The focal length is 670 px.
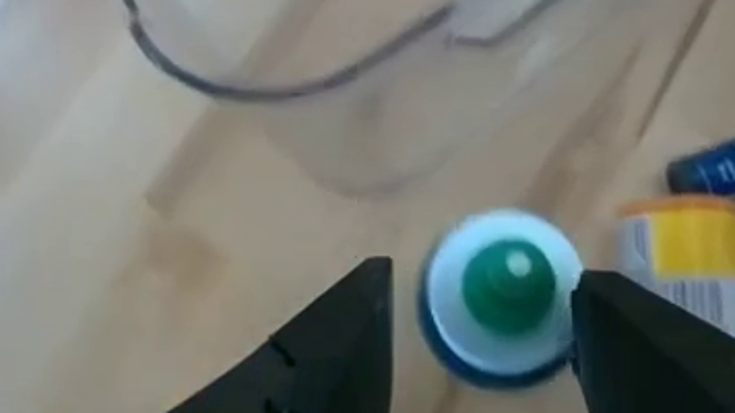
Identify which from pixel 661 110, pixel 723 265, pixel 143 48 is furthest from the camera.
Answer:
pixel 143 48

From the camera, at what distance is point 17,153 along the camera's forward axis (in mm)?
241

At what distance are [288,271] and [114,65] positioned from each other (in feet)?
0.33

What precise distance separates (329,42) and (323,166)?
0.04m

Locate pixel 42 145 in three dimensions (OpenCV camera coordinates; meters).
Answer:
(-0.112, -0.021, 0.241)

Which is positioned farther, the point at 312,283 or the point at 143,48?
the point at 143,48

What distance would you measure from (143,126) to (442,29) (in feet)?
0.36

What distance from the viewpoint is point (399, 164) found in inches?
8.64

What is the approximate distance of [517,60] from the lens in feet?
0.73

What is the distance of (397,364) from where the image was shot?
0.671ft

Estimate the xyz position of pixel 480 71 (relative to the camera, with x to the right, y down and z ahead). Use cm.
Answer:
(3.9, -4.6, 22.3)

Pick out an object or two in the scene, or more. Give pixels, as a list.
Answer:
- green cap (500, 298)

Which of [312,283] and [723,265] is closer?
[723,265]

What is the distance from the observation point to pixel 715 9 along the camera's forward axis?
21.6 cm

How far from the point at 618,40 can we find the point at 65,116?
19.4 centimetres

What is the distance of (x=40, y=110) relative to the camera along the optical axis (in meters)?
0.24

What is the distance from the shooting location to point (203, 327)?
0.710ft

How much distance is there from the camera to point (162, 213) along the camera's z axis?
228 millimetres
